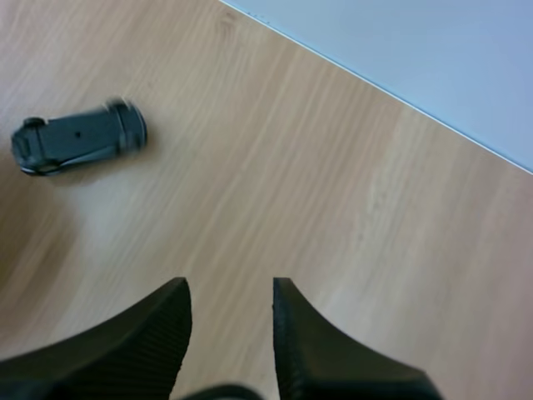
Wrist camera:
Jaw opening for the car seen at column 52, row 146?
Close to 2.8 centimetres.
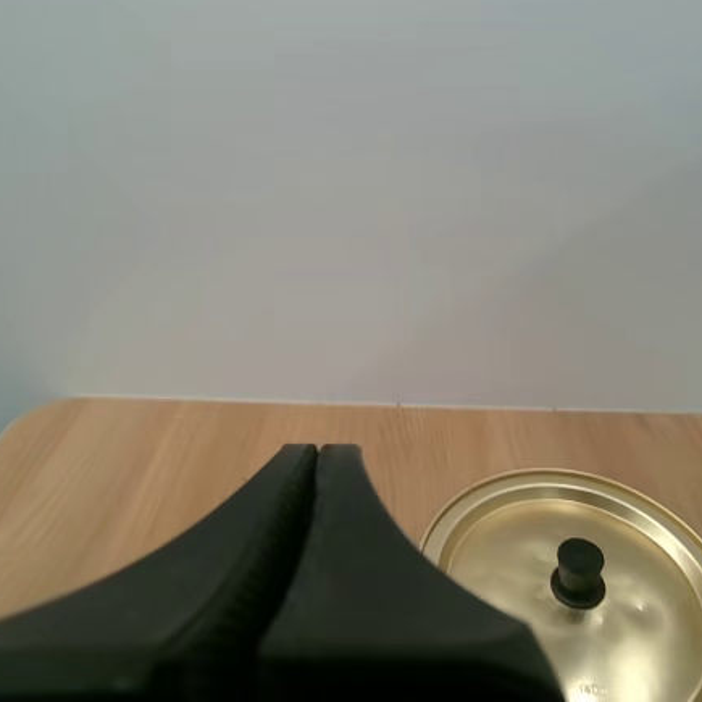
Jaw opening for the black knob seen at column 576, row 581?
Close to 2.3 centimetres.
